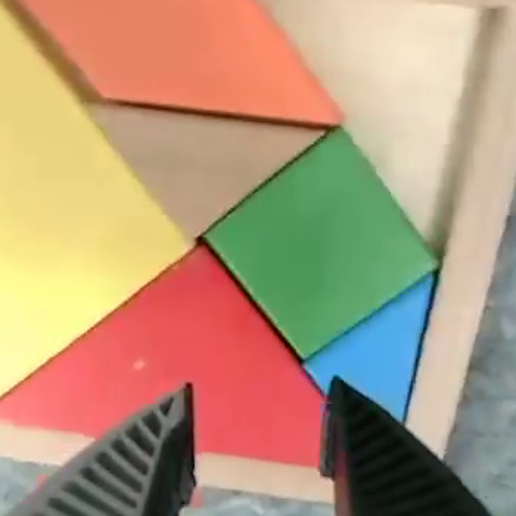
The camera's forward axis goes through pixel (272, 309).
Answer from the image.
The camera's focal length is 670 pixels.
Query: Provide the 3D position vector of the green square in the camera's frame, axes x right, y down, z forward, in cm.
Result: [1.0, -1.4, 13.7]
